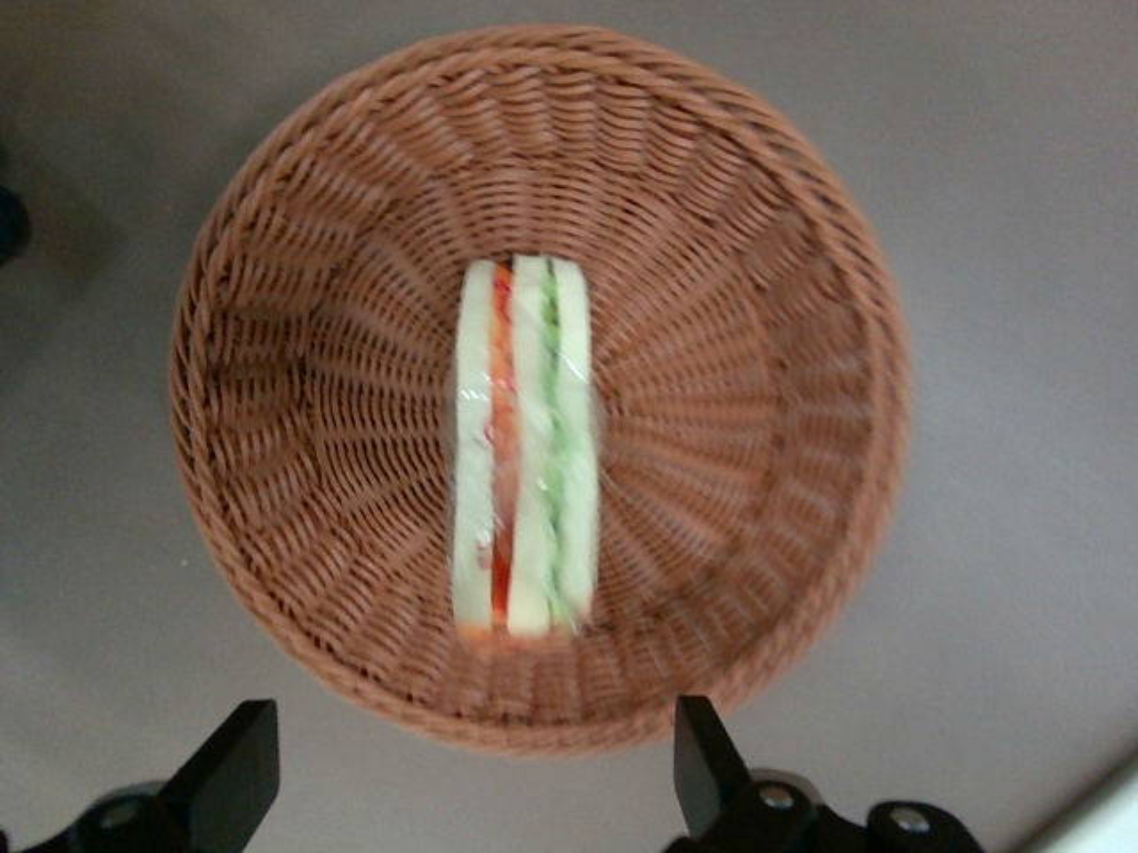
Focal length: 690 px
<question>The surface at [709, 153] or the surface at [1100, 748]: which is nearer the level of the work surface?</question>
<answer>the surface at [1100, 748]</answer>
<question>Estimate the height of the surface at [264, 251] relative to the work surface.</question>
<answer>1.7 in</answer>
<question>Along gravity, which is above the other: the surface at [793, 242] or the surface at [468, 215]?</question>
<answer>the surface at [793, 242]</answer>
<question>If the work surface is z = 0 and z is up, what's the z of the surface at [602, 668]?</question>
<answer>1.3 in</answer>
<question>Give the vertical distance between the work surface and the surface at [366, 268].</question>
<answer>0.7 in</answer>
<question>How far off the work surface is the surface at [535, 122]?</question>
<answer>1.2 in</answer>
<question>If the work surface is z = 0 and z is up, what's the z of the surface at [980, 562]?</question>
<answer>0.0 in</answer>
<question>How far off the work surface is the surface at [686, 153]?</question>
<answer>1.4 in</answer>
